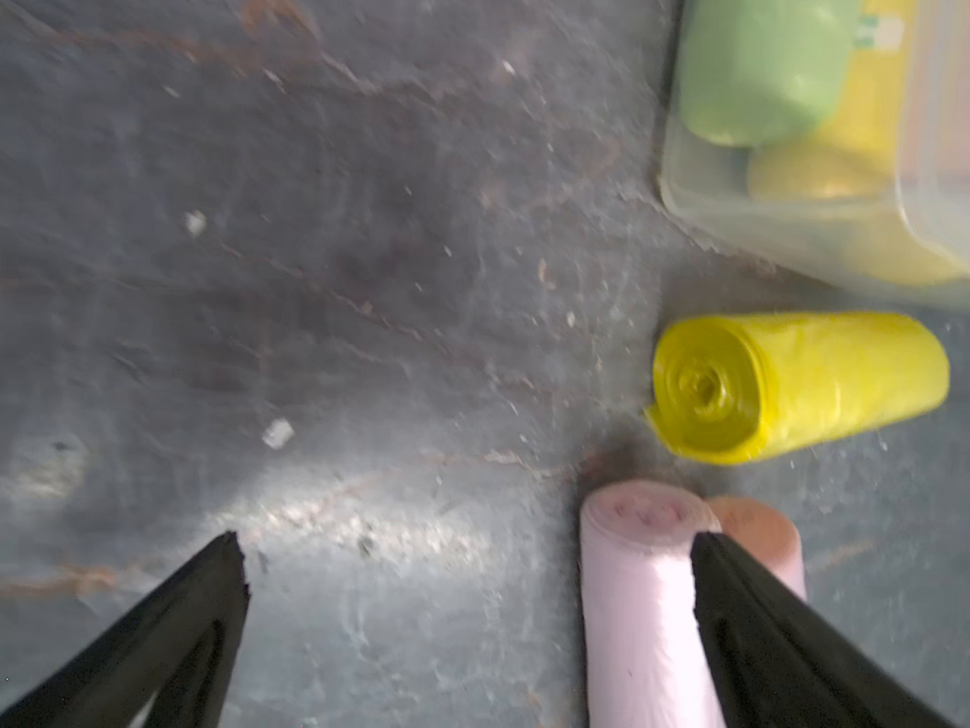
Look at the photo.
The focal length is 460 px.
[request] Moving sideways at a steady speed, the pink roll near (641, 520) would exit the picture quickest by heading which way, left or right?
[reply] right
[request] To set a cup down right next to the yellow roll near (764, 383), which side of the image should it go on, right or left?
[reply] right
